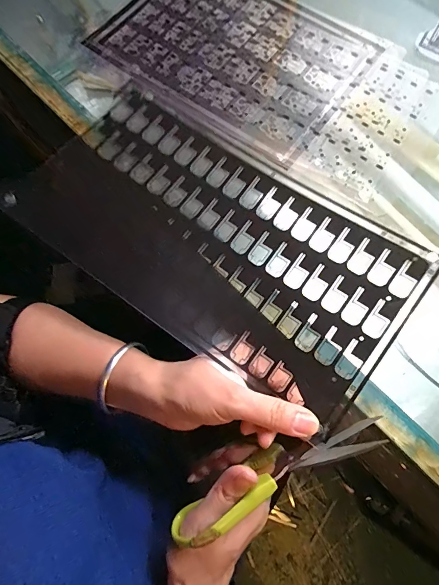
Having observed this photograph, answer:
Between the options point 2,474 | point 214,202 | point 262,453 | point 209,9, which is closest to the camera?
point 2,474

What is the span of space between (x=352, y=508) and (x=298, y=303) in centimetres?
89.7

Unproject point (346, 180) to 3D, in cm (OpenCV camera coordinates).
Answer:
(11.5, -10.0, 32.6)

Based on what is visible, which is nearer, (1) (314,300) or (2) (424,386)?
(1) (314,300)

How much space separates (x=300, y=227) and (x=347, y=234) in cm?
3.5

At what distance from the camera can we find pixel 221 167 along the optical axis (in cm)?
30.3

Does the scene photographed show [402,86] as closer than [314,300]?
No

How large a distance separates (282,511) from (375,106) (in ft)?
3.107

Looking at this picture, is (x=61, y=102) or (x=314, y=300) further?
(x=61, y=102)

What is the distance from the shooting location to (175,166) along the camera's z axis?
0.997 ft

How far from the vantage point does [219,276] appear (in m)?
0.278

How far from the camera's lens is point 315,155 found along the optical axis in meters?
0.335

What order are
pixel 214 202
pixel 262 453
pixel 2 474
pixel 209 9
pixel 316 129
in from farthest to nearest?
pixel 209 9 → pixel 316 129 → pixel 214 202 → pixel 262 453 → pixel 2 474

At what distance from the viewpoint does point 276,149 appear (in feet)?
1.107

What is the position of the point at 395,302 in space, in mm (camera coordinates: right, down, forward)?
(125, 7, 249)

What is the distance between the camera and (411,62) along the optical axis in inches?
14.62

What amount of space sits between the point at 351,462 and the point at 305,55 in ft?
3.018

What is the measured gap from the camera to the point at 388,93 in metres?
0.358

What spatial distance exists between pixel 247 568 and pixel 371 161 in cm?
100.0

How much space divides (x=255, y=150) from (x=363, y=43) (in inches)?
7.10

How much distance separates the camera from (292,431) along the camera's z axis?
23.2 centimetres

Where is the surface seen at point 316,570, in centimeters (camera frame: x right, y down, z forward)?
(25.1, 72.1, 87.7)

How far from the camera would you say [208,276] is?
0.278m
